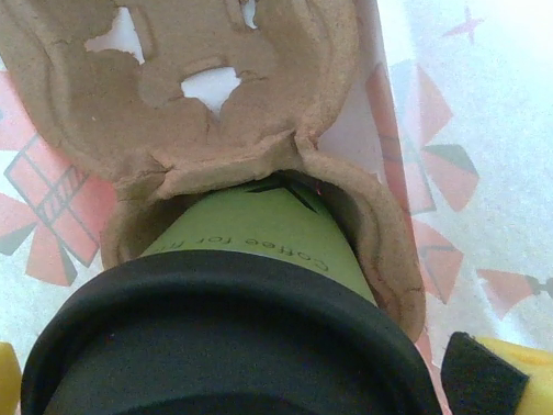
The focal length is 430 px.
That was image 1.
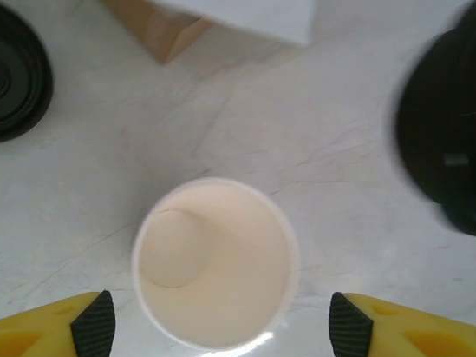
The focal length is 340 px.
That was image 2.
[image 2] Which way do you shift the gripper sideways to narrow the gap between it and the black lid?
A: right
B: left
B
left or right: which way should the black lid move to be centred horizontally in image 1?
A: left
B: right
B
